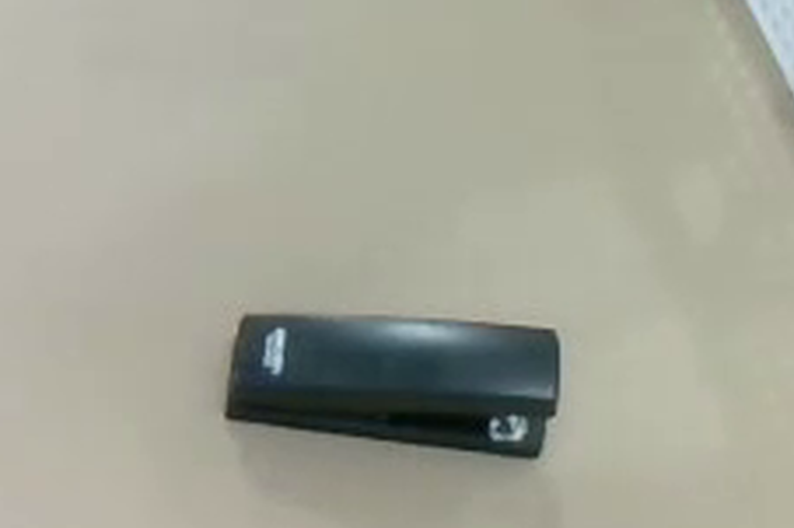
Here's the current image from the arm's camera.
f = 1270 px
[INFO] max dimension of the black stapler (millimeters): 113
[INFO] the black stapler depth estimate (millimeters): 427
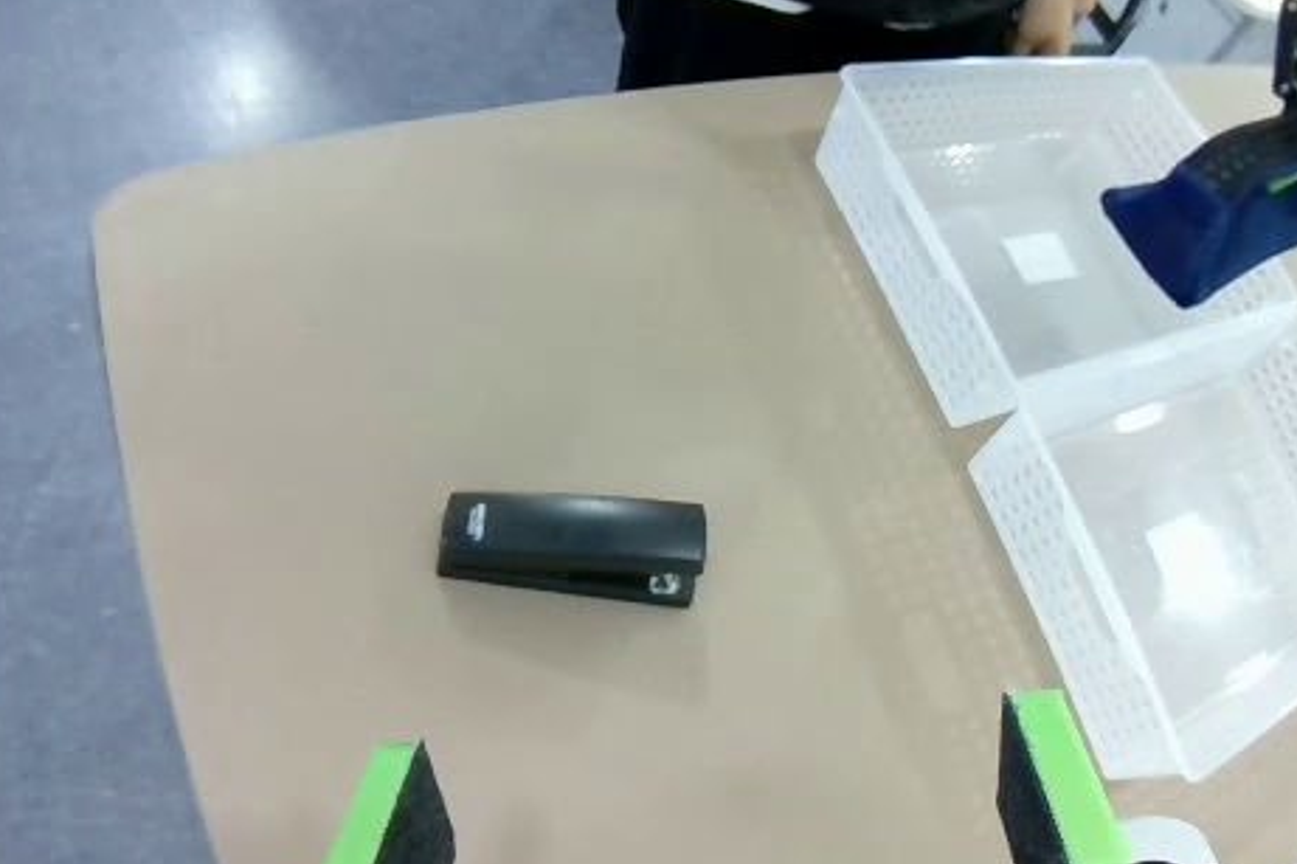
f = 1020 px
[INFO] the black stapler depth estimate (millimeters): 427
